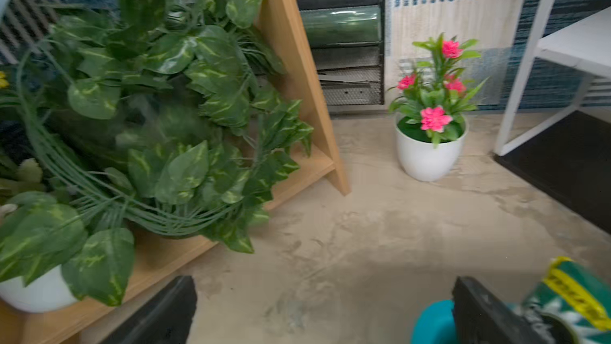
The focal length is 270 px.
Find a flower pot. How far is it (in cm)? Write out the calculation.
Position in the image: (426, 162)
Endpoints: (397, 153), (460, 151)
Size in the image = sqrt((460 - 397)**2 + (153 - 151)**2) = 63 px
Physical size ~ 8.6 cm
Depth = focal length * physical size / size in the image = 270 * 8.6 / 63 = 36.9 cm
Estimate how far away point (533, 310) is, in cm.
15.2
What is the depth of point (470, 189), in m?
0.394
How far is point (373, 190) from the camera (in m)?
0.420
